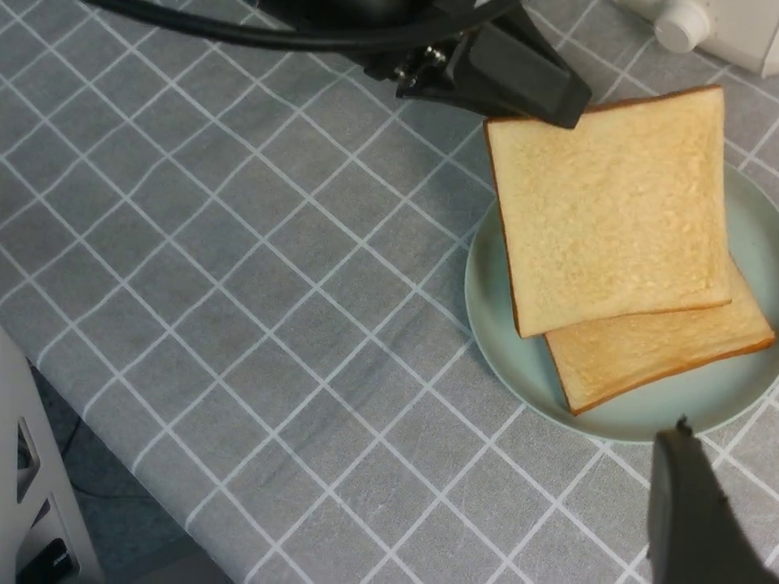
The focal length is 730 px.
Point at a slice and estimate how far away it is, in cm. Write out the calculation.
Position in the image: (623, 351)
Edges: (557, 370), (755, 300)
Apparent size = √((755 - 557)² + (370 - 300)²) = 210 px
Physical size ≈ 11.4 cm
Depth = focal length × physical size / apparent size = 730 × 11.4 / 210 = 39.6 cm
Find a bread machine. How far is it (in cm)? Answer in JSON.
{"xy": [757, 33], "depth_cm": 41.6}
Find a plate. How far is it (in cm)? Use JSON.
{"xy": [707, 394], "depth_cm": 39.9}
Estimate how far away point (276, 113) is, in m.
0.49
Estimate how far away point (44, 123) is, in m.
0.52
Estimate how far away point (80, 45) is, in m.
0.54
